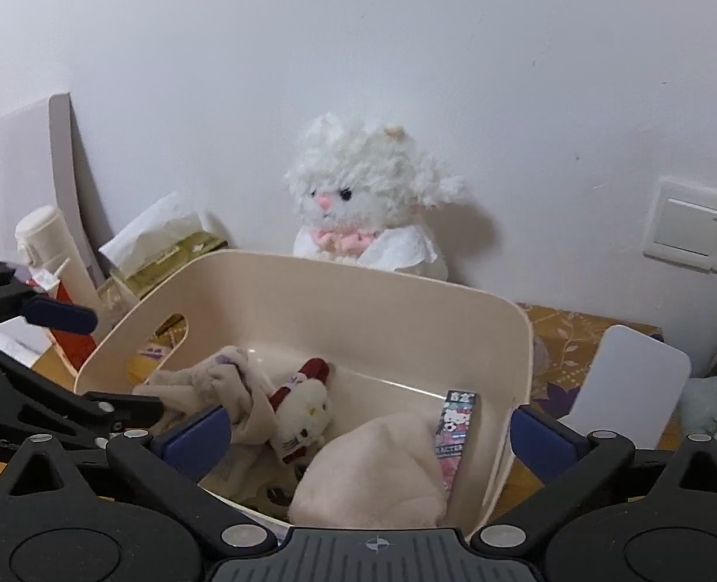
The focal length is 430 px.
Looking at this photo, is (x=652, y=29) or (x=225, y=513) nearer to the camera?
(x=225, y=513)

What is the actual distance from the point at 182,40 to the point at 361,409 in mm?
461

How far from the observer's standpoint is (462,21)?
13.05 inches

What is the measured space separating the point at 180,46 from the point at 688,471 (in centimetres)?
57.4

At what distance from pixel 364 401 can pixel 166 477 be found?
0.320 meters

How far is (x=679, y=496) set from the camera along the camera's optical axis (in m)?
0.055

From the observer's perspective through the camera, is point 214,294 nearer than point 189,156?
Yes

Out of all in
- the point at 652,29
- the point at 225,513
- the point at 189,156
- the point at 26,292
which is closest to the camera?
the point at 225,513

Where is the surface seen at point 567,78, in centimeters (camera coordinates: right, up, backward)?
(18.3, 19.1, -32.6)

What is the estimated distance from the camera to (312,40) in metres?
0.390

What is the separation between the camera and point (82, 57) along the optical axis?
1.607ft

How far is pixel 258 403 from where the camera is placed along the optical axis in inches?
11.42

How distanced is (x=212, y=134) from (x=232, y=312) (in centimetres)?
23.6

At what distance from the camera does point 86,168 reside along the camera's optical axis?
620 mm

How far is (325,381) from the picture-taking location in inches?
15.68

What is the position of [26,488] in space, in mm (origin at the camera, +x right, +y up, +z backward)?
(-67, -38, -62)

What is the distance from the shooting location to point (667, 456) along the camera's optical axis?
73 mm

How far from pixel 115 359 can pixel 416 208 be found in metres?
0.282

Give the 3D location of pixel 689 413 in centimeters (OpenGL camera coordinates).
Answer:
(33.0, -12.0, -33.4)

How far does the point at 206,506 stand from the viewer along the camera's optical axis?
0.063 m

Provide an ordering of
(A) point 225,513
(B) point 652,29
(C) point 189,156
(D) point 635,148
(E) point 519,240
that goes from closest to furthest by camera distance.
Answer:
(A) point 225,513 → (B) point 652,29 → (D) point 635,148 → (E) point 519,240 → (C) point 189,156

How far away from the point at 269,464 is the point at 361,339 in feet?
0.445

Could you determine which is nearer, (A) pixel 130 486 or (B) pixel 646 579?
(B) pixel 646 579
